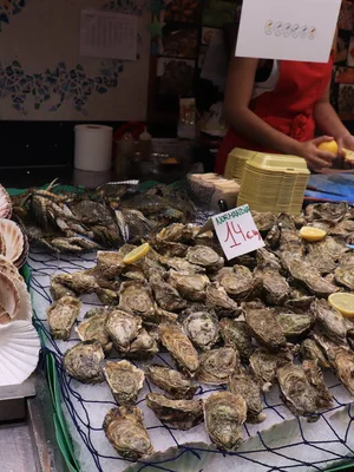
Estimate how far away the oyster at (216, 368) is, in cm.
109.7
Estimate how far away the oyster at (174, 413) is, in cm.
94.5
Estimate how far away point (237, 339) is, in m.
1.194
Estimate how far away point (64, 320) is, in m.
1.223
